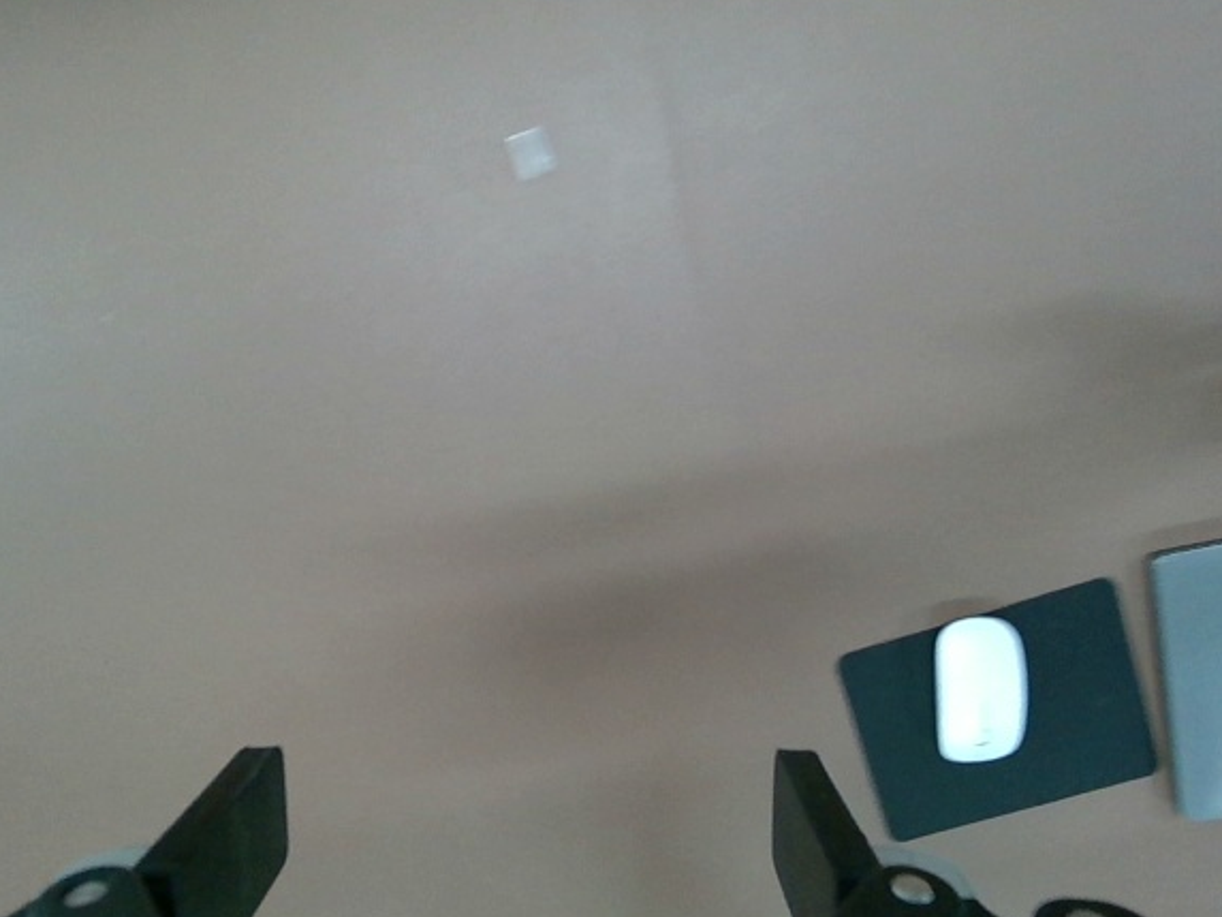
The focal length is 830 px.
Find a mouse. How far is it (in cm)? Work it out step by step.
Pixel: (977, 655)
Edge pixels: (936, 689), (1026, 689)
Span in pixels = 1026 - 936 = 90 px
True span ≈ 6.3 cm
Depth = focal length · true span / span in pixels = 830 · 6.3 / 90 = 58.1 cm
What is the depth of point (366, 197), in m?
0.56
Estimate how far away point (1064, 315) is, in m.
0.55
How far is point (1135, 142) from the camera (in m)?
0.53
